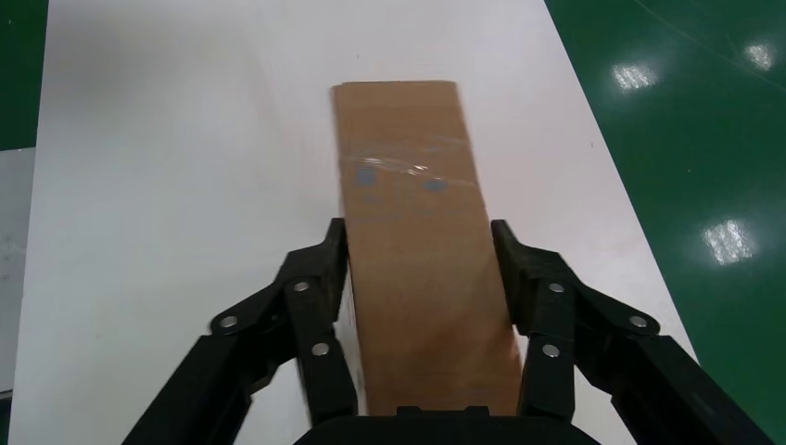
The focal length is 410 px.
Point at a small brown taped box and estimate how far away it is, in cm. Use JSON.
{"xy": [416, 322], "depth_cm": 13.5}
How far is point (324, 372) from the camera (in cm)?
8.5
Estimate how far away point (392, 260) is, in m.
0.141
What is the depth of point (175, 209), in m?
0.391
